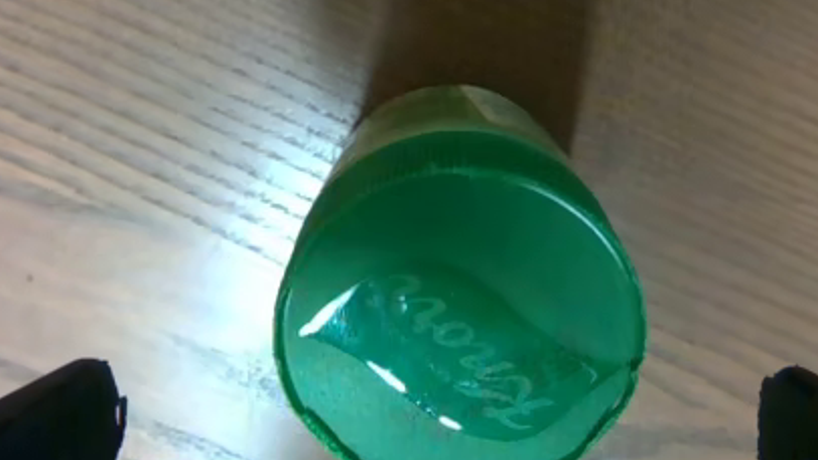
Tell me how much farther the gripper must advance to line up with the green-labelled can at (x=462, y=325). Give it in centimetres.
about 1.8 cm
